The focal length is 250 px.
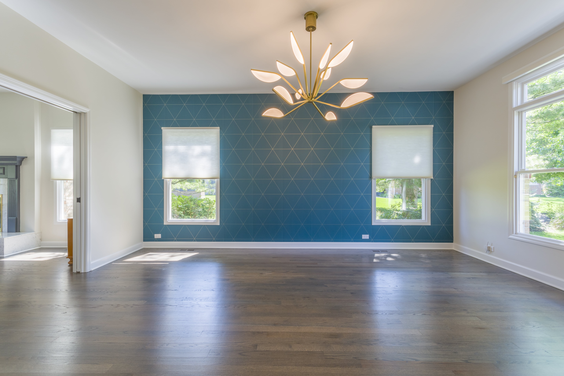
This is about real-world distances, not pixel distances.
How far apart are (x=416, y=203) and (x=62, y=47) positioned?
5.90m

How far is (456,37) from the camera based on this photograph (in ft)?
9.64

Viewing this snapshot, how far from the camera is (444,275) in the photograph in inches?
129

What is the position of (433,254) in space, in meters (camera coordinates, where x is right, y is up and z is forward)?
(2.60, -1.15, 4.26)

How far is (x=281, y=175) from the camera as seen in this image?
187 inches

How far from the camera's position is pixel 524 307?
240 cm

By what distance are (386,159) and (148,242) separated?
480 centimetres

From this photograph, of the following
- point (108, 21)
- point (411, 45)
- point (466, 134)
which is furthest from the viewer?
point (466, 134)

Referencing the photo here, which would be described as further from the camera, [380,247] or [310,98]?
[380,247]

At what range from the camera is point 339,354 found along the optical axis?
1.73m

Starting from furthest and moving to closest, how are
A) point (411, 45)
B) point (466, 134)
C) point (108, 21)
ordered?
point (466, 134)
point (411, 45)
point (108, 21)

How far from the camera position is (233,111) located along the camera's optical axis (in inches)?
187

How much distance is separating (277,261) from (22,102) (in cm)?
565

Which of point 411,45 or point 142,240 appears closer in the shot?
point 411,45

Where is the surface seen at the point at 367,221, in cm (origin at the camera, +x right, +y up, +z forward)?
(162, -63, 470)

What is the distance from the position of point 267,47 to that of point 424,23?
180 centimetres

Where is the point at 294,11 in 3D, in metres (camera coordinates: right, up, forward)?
(0.13, 1.76, 2.47)

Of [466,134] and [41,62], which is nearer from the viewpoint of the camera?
[41,62]

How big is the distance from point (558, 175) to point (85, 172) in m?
6.06

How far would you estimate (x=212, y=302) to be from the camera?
2.50 metres

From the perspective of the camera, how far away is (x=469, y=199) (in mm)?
4305

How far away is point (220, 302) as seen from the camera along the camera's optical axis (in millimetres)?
2506

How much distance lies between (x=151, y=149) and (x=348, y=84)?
3937mm
